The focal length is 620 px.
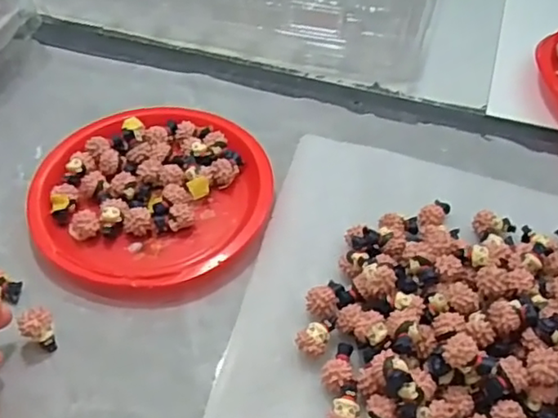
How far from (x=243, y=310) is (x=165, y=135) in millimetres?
185

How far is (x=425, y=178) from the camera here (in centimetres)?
51.4

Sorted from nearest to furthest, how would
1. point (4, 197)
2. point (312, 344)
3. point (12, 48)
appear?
1. point (312, 344)
2. point (4, 197)
3. point (12, 48)

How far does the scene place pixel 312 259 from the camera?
46.1 centimetres

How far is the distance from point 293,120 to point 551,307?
0.282m

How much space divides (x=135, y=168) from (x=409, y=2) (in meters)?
0.299

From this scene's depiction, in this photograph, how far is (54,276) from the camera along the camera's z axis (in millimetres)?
460

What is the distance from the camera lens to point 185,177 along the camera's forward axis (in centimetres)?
49.7

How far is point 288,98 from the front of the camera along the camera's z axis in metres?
0.591

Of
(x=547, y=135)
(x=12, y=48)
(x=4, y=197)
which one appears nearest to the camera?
(x=4, y=197)

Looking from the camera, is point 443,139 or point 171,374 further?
point 443,139

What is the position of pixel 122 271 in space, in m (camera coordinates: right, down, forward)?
(-0.110, 0.044, 0.439)

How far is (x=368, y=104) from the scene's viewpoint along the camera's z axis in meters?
0.585

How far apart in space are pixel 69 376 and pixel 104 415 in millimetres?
37

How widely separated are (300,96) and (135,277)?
0.829ft

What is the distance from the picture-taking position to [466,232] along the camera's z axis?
1.546ft

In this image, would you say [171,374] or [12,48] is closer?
[171,374]

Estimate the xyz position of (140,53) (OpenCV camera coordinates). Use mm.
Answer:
(-143, -160, 642)

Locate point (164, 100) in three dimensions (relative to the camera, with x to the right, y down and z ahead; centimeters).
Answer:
(-10.9, -10.4, 59.5)

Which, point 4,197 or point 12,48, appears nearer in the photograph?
point 4,197

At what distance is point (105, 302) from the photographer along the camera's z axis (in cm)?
44.8

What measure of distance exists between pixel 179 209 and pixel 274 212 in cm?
7.3

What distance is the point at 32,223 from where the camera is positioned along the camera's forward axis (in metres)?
0.469
